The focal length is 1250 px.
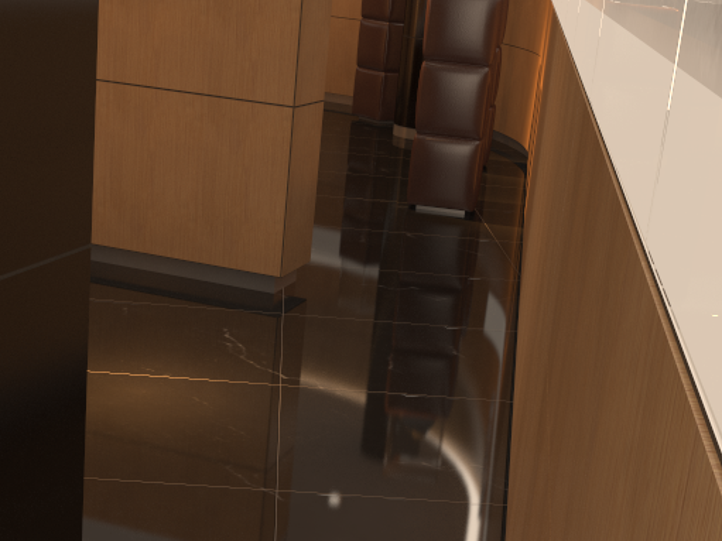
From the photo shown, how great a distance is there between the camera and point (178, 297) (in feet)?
19.7

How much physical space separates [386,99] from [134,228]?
6.70 m

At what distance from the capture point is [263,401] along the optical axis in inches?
187

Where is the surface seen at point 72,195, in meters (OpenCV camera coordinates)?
(-0.66, -0.17, 2.90)

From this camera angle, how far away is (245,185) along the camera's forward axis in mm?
6106

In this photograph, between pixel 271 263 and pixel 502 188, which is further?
pixel 502 188

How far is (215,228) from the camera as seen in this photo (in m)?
6.20

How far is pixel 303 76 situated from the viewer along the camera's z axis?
5.98 metres

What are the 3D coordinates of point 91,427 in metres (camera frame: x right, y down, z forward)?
(-0.94, 0.55, 4.34)

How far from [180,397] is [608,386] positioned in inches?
144

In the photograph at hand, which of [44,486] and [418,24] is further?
[418,24]

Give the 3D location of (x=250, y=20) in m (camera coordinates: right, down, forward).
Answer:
(-0.51, -1.16, 5.92)

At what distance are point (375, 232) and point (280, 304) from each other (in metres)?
1.88

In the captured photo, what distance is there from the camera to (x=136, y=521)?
12.0 ft

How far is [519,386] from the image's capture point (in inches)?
165

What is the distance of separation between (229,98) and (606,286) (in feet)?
15.9

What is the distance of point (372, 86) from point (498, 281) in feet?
20.3

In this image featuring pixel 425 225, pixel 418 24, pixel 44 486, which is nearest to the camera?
pixel 44 486

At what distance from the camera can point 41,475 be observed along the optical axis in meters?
2.96

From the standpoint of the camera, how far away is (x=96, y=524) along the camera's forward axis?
3.62 meters

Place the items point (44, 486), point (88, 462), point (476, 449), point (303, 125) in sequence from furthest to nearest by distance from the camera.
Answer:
point (303, 125), point (476, 449), point (88, 462), point (44, 486)

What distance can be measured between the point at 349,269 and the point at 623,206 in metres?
5.59

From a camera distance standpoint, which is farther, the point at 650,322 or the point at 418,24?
the point at 418,24
